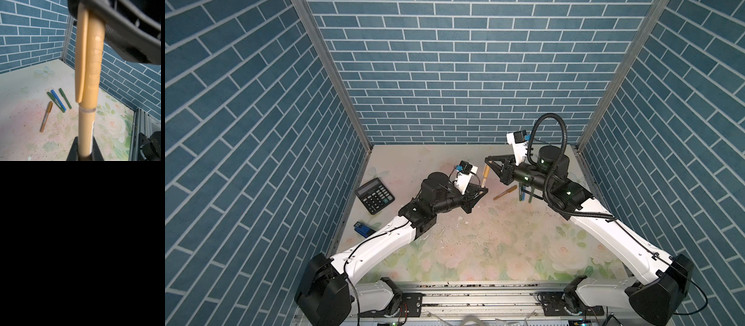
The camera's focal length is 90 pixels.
Given the point at column 106, row 61 and the green pen at column 56, row 102, return the one farther from the camera.
The point at column 106, row 61.

When you look at this picture and think about how far things are from the camera, which would you say is nearer, the point at column 122, row 66 or the point at column 148, row 149?
The point at column 148, row 149.

Tell me how far into the scene the tan cap at column 94, row 62 sits, measured from the camera.
Around 0.051 m.

How far back from the lens is the point at column 52, row 46?
Around 0.684 m.

